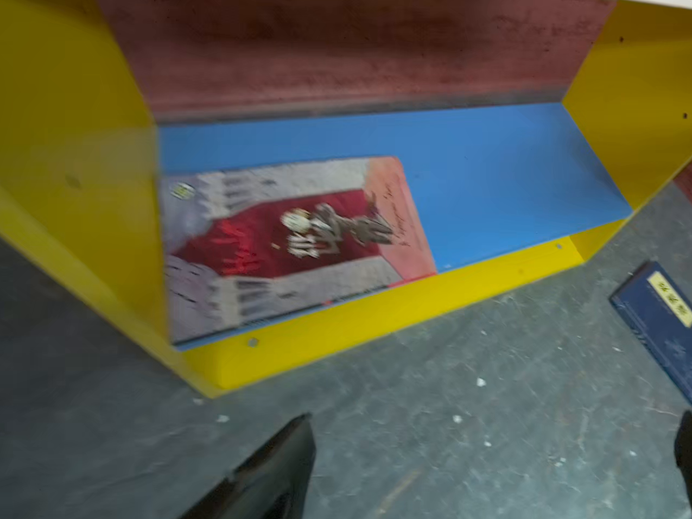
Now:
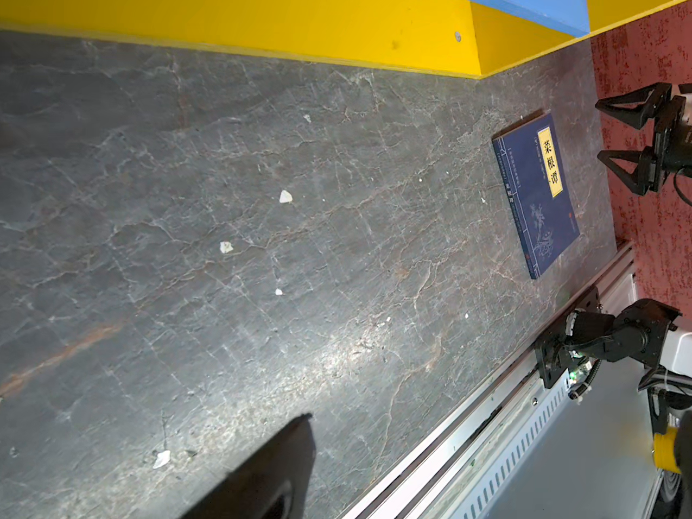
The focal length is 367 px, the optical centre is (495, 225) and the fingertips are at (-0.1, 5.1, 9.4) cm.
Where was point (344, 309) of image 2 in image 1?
[529, 454]
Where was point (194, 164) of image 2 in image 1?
[437, 375]
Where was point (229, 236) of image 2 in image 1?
[457, 412]
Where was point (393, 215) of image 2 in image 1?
[547, 378]
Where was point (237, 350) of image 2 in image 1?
[472, 485]
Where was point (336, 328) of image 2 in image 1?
[527, 468]
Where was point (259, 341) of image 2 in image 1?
[483, 478]
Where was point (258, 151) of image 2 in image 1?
[463, 359]
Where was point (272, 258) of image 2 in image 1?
[480, 422]
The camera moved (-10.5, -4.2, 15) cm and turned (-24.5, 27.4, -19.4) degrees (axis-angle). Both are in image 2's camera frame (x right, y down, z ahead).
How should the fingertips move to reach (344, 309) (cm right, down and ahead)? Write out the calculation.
Match in image 1: (529, 454)
Lens distortion: small, but non-square pixels can throw off triangulation
Estimated depth ≈ 29.7 cm
Right of the camera ≈ -12.2 cm
Down from the camera ≈ 6.4 cm
From the fingertips = (right, down, depth) − fingertips = (-12.2, 6.4, 29.7) − (-0.1, 5.1, 9.4) = (-12.1, 1.3, 20.3) cm
Between the fingers? no
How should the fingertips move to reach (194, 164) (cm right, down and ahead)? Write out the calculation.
Match in image 1: (437, 375)
Lens distortion: small, but non-square pixels can throw off triangulation
Estimated depth ≈ 22.5 cm
Right of the camera ≈ -18.5 cm
Down from the camera ≈ -3.5 cm
From the fingertips = (right, down, depth) − fingertips = (-18.5, -3.5, 22.5) − (-0.1, 5.1, 9.4) = (-18.4, -8.6, 13.1) cm
Between the fingers? no
